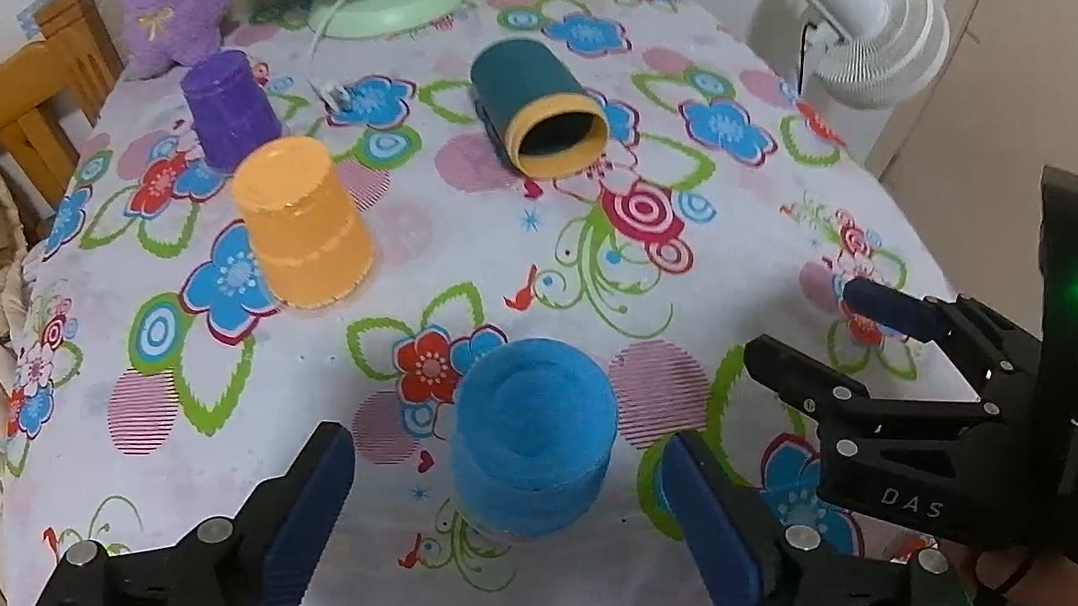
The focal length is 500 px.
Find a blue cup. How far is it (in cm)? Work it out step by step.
Location: (532, 445)
Endpoints: (454, 428), (612, 449)
Span in the image = √((612 - 454)² + (449 - 428)²) = 159 px
True span ≈ 5.1 cm
Distance from the camera = focal length × true span / span in the image = 500 × 5.1 / 159 = 16.0 cm
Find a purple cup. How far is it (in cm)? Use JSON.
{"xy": [230, 121], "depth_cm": 30.2}
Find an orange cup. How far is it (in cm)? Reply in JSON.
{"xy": [303, 233], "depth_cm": 22.8}
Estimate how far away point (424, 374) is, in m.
0.252
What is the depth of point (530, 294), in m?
0.278
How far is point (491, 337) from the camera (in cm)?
26.4
